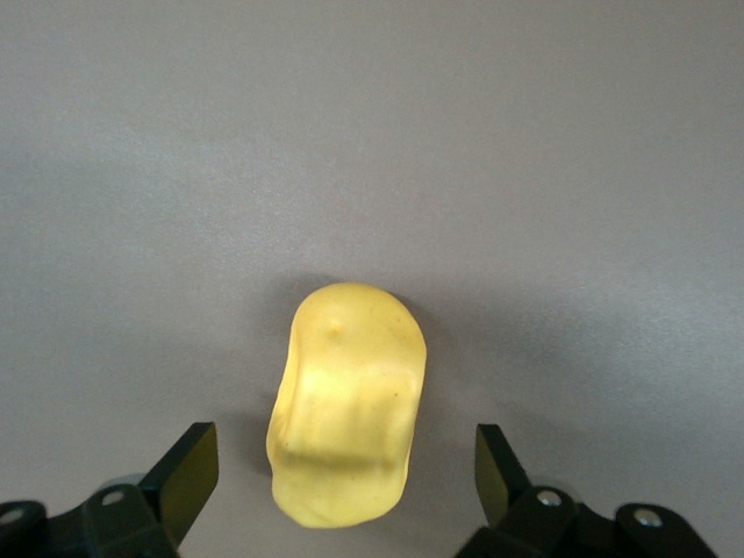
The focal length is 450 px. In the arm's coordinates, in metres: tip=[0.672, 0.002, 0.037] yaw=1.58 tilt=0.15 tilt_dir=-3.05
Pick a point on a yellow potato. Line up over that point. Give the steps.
Yellow potato: pixel (340, 438)
Where the gripper would land: (347, 454)
Offset right in the picture ≈ -0.001 m
Offset up in the picture ≈ 0.011 m
Picture right, in the arm's axes = (cos(yaw), sin(yaw)) = (cos(1.58), sin(1.58)) = (-0.009, 1.000)
Picture up, in the arm's axes = (-sin(yaw), cos(yaw)) = (-1.000, -0.009)
Move = offset right × picture right + offset up × picture up = -0.001 × (-0.009, 1.000) + 0.011 × (-1.000, -0.009) = (-0.011, -0.001) m
Goal = tip + move = (0.672, 0.002) + (-0.011, -0.001) = (0.661, 0.001) m
Distance to move = √((-0.011)² + (-0.001)²) = 0.011 m
Lined up before moving (within 0.02 m)? 0.011 < 0.02, so yes
